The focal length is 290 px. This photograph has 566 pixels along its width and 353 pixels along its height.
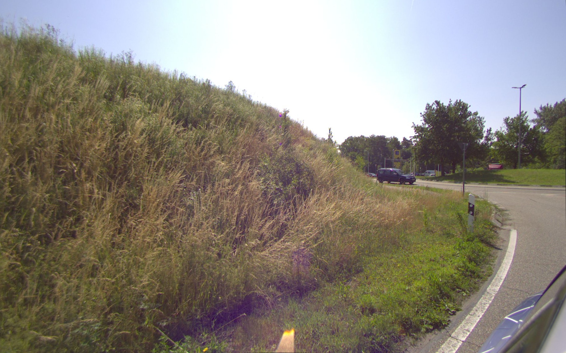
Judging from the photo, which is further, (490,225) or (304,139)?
(304,139)

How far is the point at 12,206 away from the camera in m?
3.97

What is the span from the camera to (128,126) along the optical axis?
5.94m

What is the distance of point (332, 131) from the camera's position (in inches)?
815

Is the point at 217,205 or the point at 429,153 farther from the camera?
the point at 429,153

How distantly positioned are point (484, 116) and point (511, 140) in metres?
5.18

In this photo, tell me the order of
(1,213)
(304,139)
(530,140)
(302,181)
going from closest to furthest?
(1,213), (302,181), (304,139), (530,140)

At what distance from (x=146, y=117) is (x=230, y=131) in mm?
3016

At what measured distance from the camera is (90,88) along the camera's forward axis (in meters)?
6.57

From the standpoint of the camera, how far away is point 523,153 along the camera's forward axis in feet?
144

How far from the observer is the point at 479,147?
42.8 meters

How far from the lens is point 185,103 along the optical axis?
8778mm

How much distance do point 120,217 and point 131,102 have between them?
3.65 meters

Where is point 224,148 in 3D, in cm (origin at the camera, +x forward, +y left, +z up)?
(782, 146, 65)

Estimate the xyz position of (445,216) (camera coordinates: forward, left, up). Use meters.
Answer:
(9.66, -5.49, -1.39)

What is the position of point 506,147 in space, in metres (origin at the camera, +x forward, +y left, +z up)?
(43.59, -33.78, 3.64)

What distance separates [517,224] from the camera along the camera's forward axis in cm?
872

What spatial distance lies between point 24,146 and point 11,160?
852 mm

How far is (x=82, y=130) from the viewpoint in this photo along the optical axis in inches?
223

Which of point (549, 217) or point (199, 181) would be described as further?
point (549, 217)

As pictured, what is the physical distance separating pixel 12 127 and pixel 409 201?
36.3 ft

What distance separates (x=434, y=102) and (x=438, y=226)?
35.8 metres

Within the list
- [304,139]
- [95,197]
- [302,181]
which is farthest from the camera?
[304,139]
